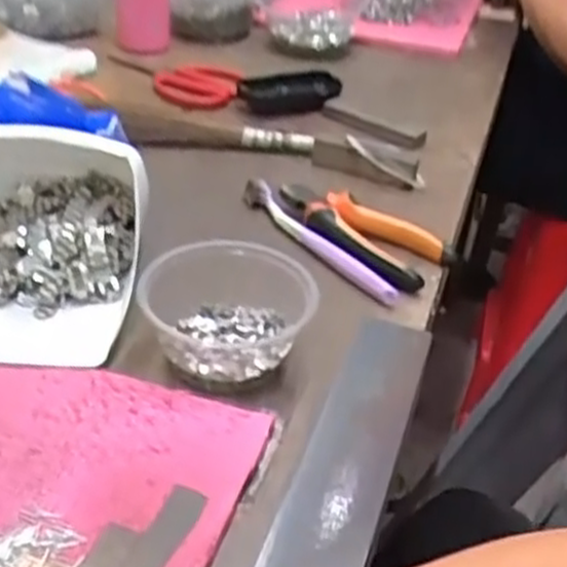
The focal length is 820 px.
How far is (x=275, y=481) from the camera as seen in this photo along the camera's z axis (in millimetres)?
439

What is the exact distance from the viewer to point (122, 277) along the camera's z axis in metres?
0.545

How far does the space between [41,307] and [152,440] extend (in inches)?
5.55

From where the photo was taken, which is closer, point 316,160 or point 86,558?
point 86,558

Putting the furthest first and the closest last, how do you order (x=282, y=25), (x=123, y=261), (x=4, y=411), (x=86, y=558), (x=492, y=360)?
(x=492, y=360), (x=282, y=25), (x=123, y=261), (x=4, y=411), (x=86, y=558)

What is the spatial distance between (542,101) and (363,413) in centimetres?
77.3

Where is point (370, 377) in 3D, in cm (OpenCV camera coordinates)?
(5.3, 5.8, 50.8)

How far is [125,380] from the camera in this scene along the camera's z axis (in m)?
0.477

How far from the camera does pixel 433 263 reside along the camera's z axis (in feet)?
2.066

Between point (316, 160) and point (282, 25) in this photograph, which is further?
point (282, 25)

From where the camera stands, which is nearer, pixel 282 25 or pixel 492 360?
pixel 282 25

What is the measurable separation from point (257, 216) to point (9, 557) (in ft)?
1.184

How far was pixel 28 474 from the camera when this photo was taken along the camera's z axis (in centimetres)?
42.0

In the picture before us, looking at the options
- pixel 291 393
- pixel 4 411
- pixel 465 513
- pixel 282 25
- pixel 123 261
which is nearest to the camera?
pixel 4 411

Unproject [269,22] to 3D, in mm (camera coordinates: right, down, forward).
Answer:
(-17, -317, 984)

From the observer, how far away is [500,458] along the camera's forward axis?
0.965 m

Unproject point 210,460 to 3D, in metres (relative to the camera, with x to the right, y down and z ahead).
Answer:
(-0.039, 0.094, 0.438)

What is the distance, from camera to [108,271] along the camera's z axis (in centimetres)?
54.8

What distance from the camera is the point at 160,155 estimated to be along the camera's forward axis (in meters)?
0.745

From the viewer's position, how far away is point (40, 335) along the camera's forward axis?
1.703ft

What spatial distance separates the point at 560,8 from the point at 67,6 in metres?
0.734

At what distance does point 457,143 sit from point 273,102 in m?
0.194

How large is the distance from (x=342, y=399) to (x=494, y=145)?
796mm
